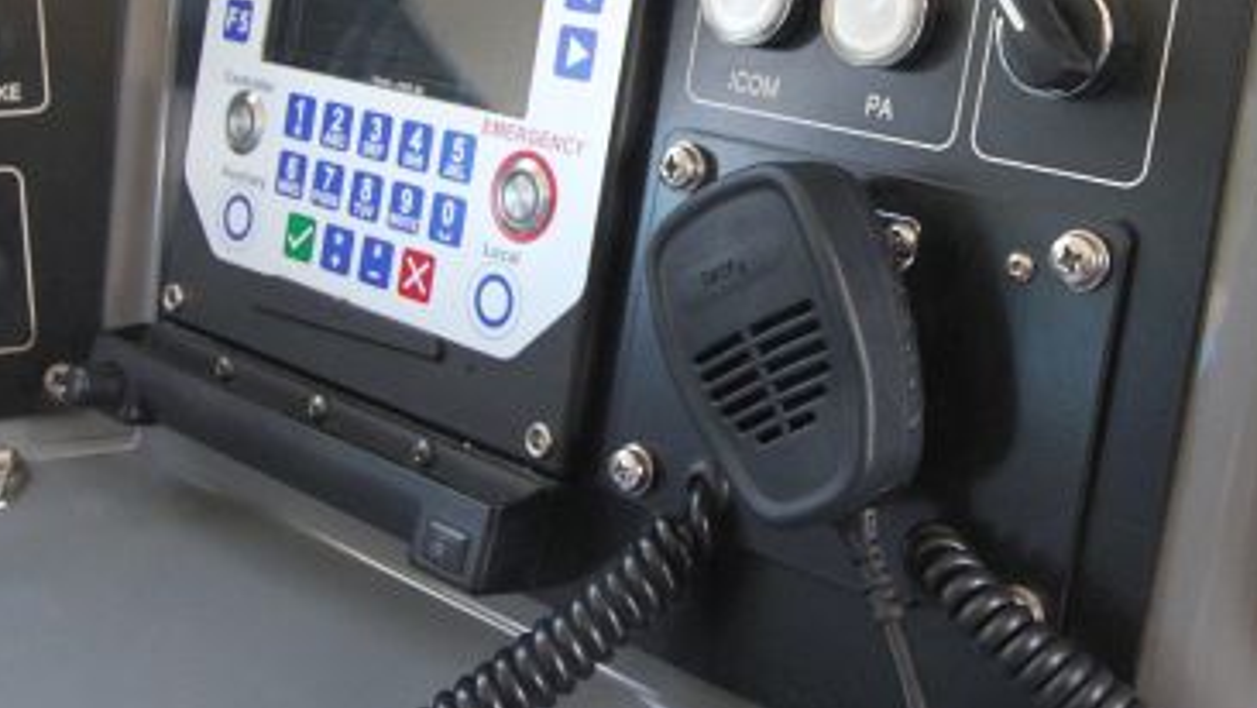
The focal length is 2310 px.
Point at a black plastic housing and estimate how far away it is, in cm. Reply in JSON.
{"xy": [791, 341], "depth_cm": 54.5}
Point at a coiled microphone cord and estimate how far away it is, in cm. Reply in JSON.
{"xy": [1083, 685], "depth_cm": 52.1}
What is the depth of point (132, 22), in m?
0.773
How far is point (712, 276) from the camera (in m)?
0.558
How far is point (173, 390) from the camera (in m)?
0.712
